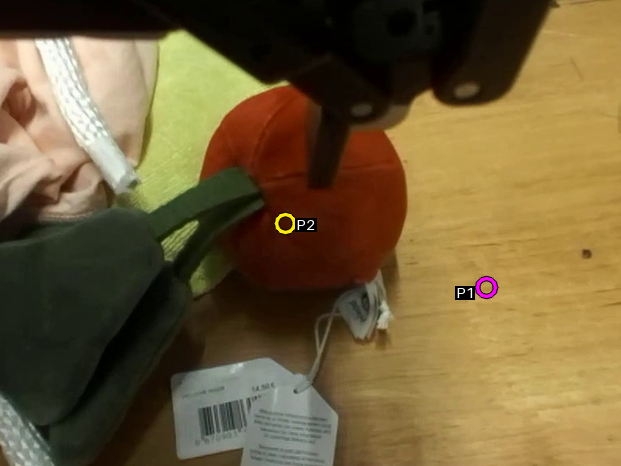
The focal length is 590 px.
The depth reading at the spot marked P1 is 0.25m.
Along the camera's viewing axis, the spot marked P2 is 0.20m out.
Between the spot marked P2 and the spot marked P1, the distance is 0.10m.
